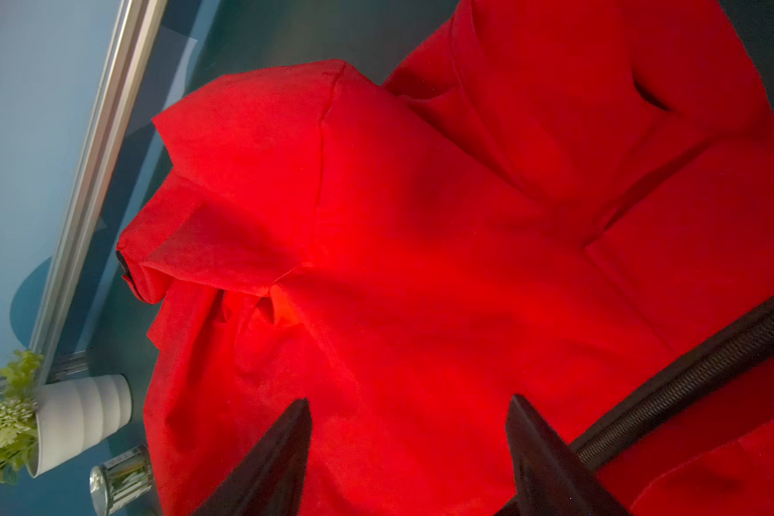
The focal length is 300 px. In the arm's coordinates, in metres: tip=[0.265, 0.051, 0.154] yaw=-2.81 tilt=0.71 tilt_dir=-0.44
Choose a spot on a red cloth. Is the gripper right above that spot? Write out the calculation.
Red cloth: pixel (459, 237)
Where the gripper would land: (476, 339)
Error right in the image ≈ -0.005 m
Error up in the image ≈ 0.053 m
Image right, in the arm's axes = (cos(yaw), sin(yaw)) = (cos(-2.81), sin(-2.81)) = (-0.946, -0.326)
Image up, in the arm's axes = (-sin(yaw), cos(yaw)) = (0.326, -0.946)
Move = error right × image right + error up × image up = -0.005 × (-0.946, -0.326) + 0.053 × (0.326, -0.946) = (0.022, -0.049) m
Goal = tip + move = (0.265, 0.051) + (0.022, -0.049) = (0.287, 0.002) m
Distance to move = √(0.022² + (-0.049)²) = 0.054 m
Lined up (within 0.02 m)? 0.054 ≥ 0.02, so no
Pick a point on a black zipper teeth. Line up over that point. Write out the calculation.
Black zipper teeth: pixel (732, 346)
Where the gripper would land: (476, 339)
Error right in the image ≈ 0.102 m
Error up in the image ≈ 0.013 m, after correcting for the viewing angle (in raw pixels, the point is below the landing spot)
Image right, in the arm's axes = (cos(yaw), sin(yaw)) = (cos(-2.81), sin(-2.81)) = (-0.946, -0.326)
Image up, in the arm's axes = (-sin(yaw), cos(yaw)) = (0.326, -0.946)
Move = error right × image right + error up × image up = 0.102 × (-0.946, -0.326) + 0.013 × (0.326, -0.946) = (-0.092, -0.046) m
Goal = tip + move = (0.265, 0.051) + (-0.092, -0.046) = (0.173, 0.005) m
Distance to move = √((-0.092)² + (-0.046)²) = 0.103 m
Lined up already (within 0.02 m)? 0.103 ≥ 0.02, so no
